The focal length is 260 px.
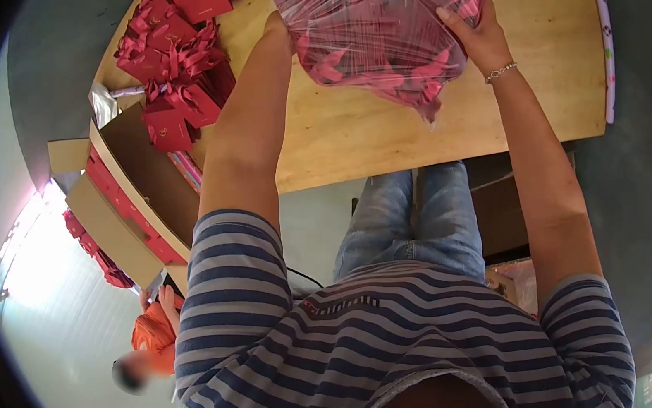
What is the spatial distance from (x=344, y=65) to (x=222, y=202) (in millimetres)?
246

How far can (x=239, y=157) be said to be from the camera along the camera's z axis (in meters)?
0.259

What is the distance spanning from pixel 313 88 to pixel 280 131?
0.262 meters

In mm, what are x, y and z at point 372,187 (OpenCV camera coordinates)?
(123, -43, 662)

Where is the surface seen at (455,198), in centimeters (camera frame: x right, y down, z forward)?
(31.5, -1.0, 56.6)

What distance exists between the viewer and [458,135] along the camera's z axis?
50.6 centimetres

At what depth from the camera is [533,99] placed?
20.9 centimetres

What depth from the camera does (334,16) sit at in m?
0.272

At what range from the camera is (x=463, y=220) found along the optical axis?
532 millimetres

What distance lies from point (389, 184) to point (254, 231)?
1.680 feet

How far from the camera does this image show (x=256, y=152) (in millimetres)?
274

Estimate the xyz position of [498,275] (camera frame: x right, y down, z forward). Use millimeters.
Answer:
(607, 272, 738)

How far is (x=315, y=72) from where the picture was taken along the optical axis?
0.344 metres

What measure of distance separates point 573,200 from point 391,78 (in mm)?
289

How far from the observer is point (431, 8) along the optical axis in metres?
0.231

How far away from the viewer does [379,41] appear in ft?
0.936
